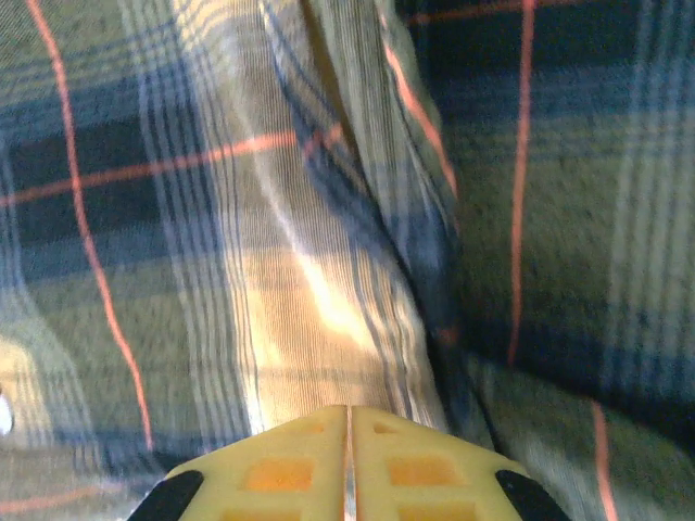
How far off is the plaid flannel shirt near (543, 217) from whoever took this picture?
roughly 3.8 in
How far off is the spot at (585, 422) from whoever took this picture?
roughly 3.8 in
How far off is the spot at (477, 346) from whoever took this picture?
roughly 4.1 in
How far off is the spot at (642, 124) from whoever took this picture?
roughly 3.4 in
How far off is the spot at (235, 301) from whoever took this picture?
roughly 4.6 in
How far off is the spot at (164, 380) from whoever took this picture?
roughly 5.0 in
